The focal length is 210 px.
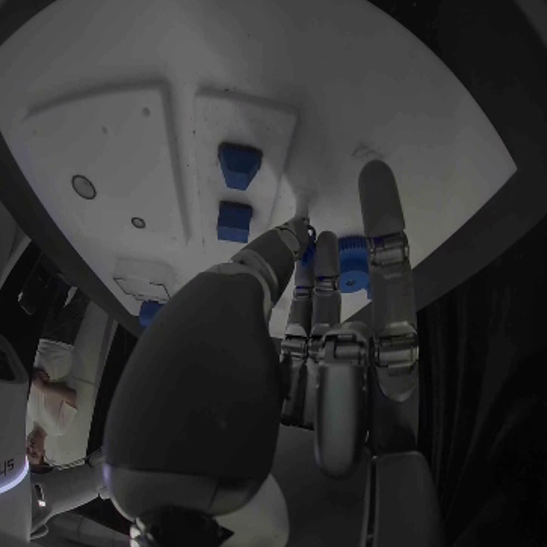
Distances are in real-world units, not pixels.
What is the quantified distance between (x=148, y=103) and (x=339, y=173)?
114 millimetres

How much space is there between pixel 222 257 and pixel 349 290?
0.125 metres

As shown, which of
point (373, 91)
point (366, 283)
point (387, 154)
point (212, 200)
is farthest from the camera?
point (366, 283)

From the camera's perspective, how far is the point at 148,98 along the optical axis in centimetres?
8.0

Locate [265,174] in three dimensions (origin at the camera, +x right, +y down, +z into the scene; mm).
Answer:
(-5, -48, 120)

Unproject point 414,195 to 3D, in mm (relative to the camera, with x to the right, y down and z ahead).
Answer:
(103, -48, 128)

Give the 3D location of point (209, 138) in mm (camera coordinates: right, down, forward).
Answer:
(-34, -60, 101)

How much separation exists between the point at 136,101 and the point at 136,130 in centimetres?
1.5

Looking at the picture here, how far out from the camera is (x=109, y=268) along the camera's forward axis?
0.729 ft

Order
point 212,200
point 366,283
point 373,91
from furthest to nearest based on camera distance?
point 366,283 → point 212,200 → point 373,91

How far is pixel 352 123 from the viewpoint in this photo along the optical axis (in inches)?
3.92

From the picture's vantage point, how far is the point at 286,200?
0.144 meters

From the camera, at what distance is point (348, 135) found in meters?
0.105

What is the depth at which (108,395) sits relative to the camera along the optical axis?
4.300 ft

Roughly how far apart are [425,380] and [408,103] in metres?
1.191

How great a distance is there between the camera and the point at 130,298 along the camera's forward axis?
0.969 feet

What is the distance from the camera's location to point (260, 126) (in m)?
0.097

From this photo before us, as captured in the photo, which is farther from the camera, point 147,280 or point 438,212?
point 147,280

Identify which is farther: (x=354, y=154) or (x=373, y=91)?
(x=354, y=154)

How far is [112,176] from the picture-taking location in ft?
0.369

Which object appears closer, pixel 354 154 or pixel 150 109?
pixel 150 109

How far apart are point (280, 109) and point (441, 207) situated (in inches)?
5.38

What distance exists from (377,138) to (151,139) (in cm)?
12.8
